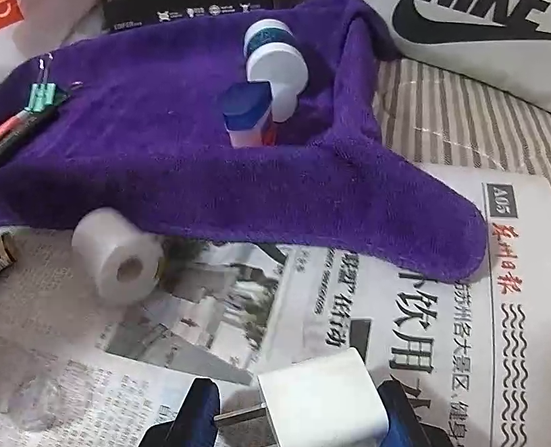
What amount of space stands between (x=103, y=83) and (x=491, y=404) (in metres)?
0.361

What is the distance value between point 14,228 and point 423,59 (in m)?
0.299

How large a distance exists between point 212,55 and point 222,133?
0.409ft

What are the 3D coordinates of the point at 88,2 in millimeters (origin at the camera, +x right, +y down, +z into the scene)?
(-227, -278, 420)

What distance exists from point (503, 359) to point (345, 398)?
0.062 m

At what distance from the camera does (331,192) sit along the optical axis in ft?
0.499

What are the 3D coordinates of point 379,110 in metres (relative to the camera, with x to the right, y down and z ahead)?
(0.062, -0.070, 0.243)

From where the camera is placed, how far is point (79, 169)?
6.87 inches

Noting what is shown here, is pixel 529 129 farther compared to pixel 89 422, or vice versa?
pixel 529 129

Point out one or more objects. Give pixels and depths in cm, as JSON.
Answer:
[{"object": "white plug adapter", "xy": [323, 410], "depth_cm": 9.4}]

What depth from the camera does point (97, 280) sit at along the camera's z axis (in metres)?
0.148

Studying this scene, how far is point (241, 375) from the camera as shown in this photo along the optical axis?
132 mm

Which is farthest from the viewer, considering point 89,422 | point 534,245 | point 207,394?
point 534,245

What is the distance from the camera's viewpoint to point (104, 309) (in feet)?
0.527

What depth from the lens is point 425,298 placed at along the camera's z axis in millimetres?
141

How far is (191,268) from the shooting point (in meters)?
0.170

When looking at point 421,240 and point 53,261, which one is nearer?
point 421,240

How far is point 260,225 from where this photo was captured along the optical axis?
16.8 centimetres
